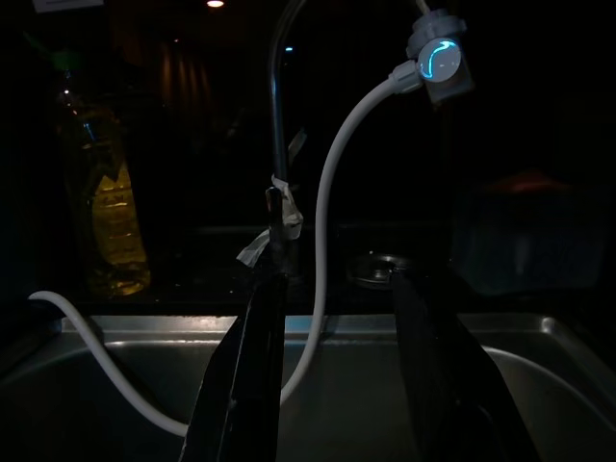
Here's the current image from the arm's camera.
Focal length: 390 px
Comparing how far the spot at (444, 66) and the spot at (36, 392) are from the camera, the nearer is the spot at (444, 66).
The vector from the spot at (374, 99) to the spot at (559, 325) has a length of 10.9 in.
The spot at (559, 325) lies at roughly 14.4 in from the camera.
